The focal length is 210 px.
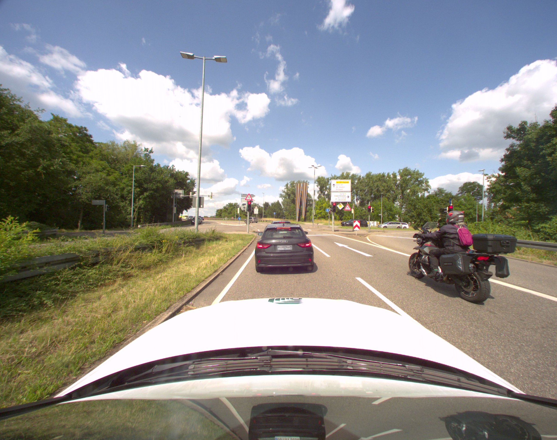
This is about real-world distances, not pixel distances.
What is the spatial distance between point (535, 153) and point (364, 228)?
64.1ft

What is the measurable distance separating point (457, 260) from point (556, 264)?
7.66 m

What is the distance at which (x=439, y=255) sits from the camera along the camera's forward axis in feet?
14.3

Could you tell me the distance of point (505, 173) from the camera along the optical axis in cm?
2616

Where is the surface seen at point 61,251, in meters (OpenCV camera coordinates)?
(-4.11, 0.60, 3.87)

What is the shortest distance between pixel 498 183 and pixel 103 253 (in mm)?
45440

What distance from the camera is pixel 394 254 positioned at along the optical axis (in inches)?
346

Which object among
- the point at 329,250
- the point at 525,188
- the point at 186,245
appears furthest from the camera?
the point at 525,188

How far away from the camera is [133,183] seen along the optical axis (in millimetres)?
30292

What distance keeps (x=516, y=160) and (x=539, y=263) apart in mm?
19092

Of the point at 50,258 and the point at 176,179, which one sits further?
the point at 176,179

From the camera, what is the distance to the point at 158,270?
5341 mm

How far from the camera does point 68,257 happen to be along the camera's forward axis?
4.03 meters

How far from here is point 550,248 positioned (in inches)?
315

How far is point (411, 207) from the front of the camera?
76.9 meters

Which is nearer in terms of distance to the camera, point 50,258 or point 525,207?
point 50,258

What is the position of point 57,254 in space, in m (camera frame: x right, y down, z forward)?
(-4.11, 0.65, 3.82)

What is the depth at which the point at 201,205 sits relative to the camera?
11199 millimetres

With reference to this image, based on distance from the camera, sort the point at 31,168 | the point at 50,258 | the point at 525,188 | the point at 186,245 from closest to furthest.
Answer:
1. the point at 50,258
2. the point at 186,245
3. the point at 31,168
4. the point at 525,188

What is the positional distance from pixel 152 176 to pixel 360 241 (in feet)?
104

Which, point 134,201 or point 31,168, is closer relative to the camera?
point 31,168

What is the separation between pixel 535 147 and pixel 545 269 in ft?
62.9

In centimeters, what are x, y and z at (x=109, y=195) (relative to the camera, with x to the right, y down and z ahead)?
(-1934, -259, 2334)
